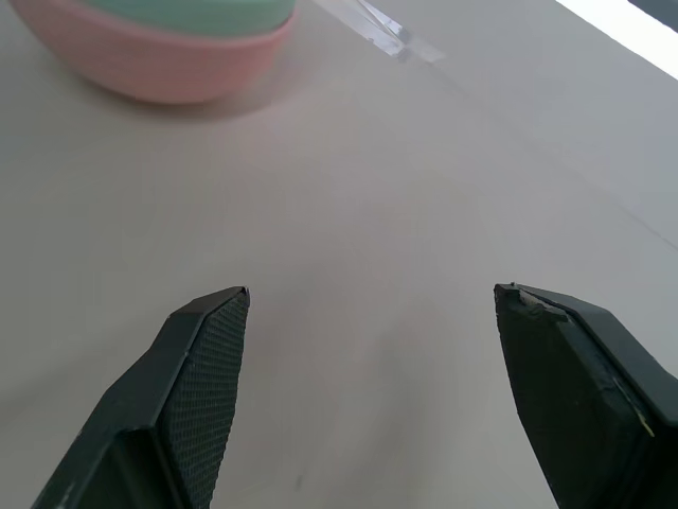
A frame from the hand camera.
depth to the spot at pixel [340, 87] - 27.1 centimeters
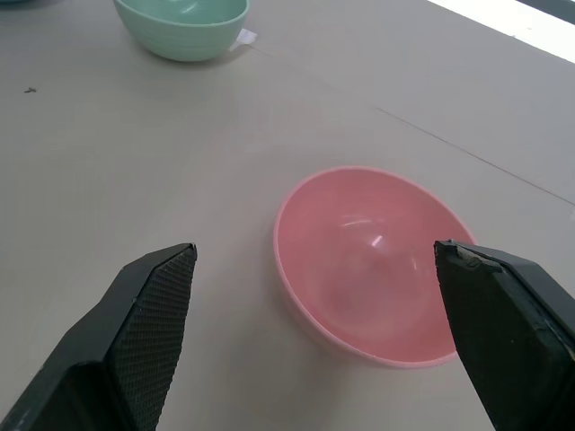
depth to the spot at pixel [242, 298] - 22.5 centimeters
